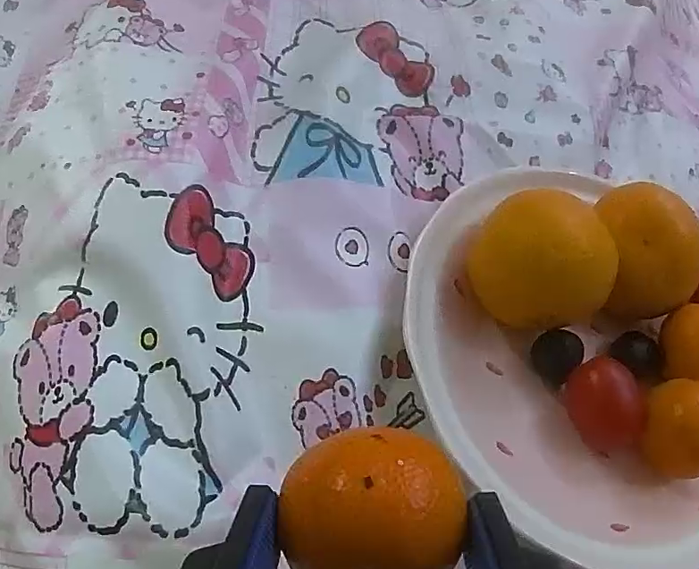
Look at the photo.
Checking the point at [36, 350] against the point at [378, 563], the farther from the camera turns out to be the point at [36, 350].
Looking through the camera, the point at [69, 102] is about 23.6 cm away.
The distance between the lens and the point at [473, 153] is 26.6 cm.
